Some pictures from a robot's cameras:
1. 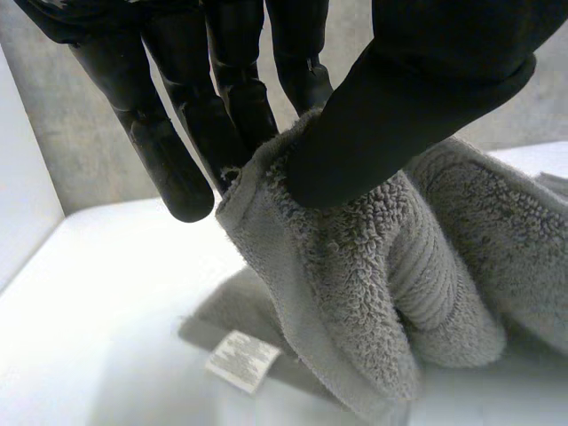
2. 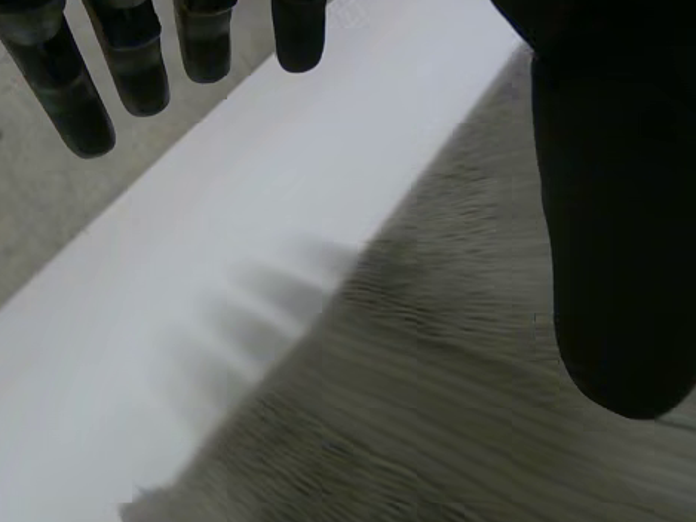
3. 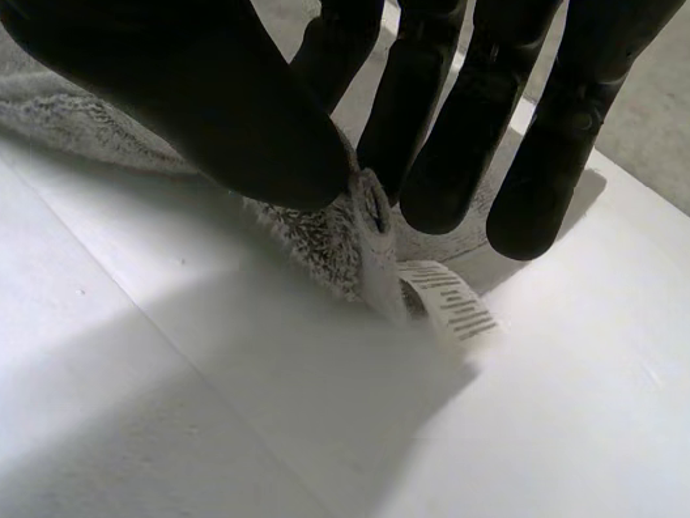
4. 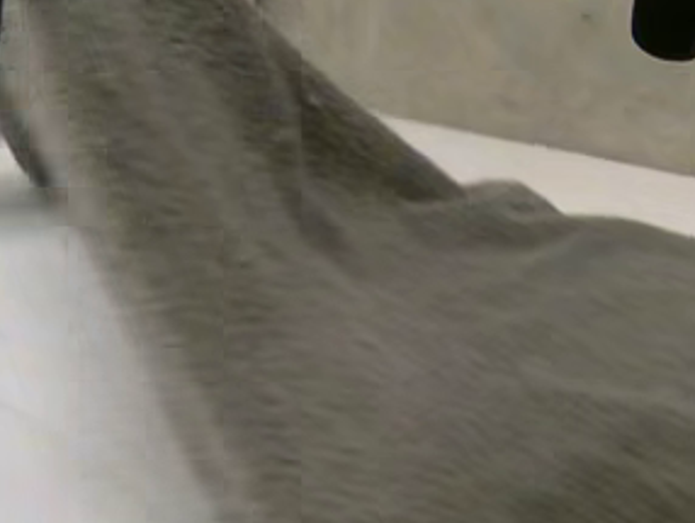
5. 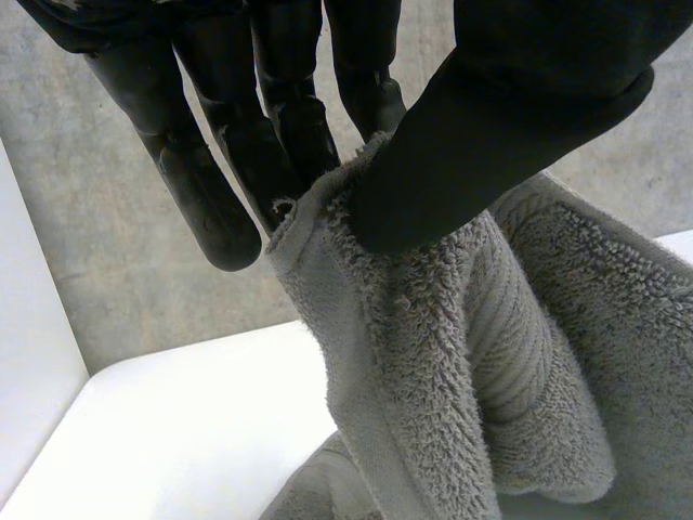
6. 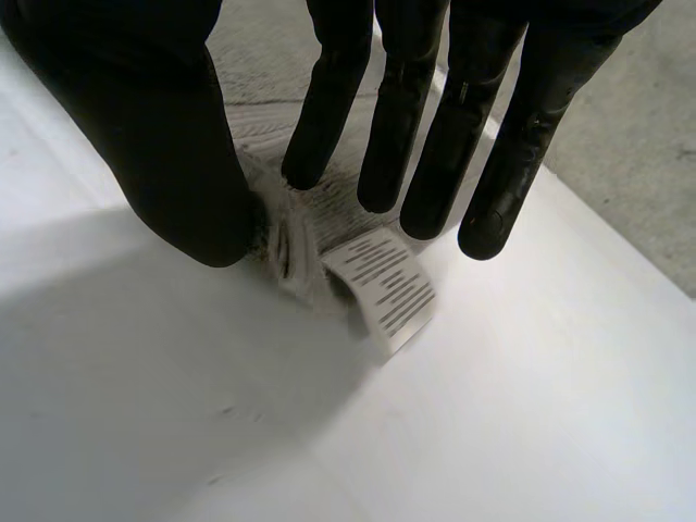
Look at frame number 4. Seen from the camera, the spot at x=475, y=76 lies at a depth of 81cm.
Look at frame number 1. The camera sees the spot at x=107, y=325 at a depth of 36cm.
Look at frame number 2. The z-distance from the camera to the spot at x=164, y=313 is 36cm.
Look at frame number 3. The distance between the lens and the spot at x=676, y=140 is 52cm.
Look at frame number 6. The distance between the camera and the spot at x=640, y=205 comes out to 51cm.
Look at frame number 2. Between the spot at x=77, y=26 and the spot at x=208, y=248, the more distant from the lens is the spot at x=77, y=26.
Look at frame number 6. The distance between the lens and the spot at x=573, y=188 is 54cm.
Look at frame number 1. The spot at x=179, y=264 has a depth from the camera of 46cm.
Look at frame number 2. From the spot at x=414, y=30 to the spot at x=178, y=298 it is 26cm.
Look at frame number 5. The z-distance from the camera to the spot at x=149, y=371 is 58cm.
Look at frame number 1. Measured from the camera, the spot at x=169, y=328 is 36cm away.
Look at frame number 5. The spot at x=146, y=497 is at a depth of 38cm.
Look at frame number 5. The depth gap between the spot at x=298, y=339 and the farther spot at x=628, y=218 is 16cm.
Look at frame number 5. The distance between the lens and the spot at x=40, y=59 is 50cm.
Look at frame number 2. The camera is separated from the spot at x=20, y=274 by 49cm.
